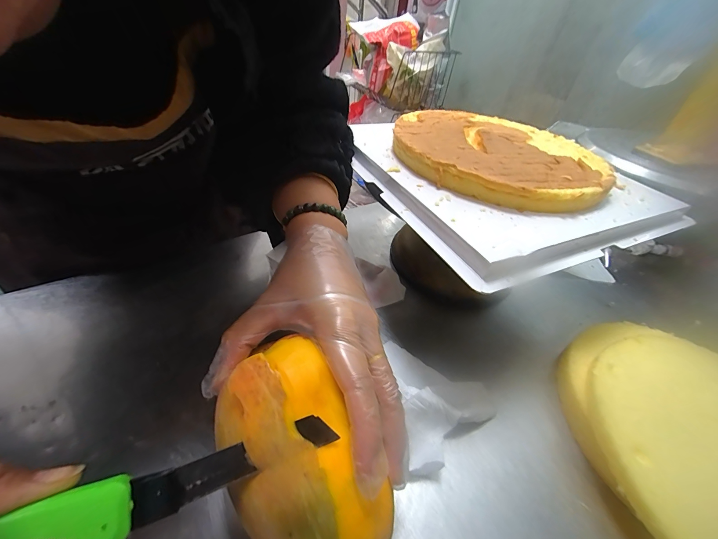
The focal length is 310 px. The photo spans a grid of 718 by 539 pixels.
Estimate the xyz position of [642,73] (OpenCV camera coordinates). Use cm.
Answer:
(66.4, -45.9, 72.5)

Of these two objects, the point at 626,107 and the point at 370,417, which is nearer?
the point at 370,417

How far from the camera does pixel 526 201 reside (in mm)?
282

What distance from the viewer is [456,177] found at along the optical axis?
0.287m

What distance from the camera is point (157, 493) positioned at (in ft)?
0.489

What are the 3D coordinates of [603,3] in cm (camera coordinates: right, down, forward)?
(65.8, -71.5, 83.2)

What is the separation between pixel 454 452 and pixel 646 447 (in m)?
0.151

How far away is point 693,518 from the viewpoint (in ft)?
0.716

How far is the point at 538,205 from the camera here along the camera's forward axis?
0.283m

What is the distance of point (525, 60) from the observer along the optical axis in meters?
1.004

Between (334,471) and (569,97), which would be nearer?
(334,471)

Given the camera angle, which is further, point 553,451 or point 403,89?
point 403,89

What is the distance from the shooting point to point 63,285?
36.0 centimetres

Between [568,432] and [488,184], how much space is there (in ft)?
0.809

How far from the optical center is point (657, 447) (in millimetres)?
252

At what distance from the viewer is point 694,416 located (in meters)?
0.276

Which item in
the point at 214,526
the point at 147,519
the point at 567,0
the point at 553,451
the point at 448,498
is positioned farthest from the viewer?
the point at 567,0

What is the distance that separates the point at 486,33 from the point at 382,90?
38.6cm

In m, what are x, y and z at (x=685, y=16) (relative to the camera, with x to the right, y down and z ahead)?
(0.684, -0.531, 0.648)

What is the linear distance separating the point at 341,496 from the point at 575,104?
1.155 m

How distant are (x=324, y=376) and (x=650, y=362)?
0.341 metres

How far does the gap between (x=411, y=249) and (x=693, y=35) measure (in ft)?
2.523

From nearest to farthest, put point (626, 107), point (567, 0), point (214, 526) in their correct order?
point (214, 526) < point (626, 107) < point (567, 0)
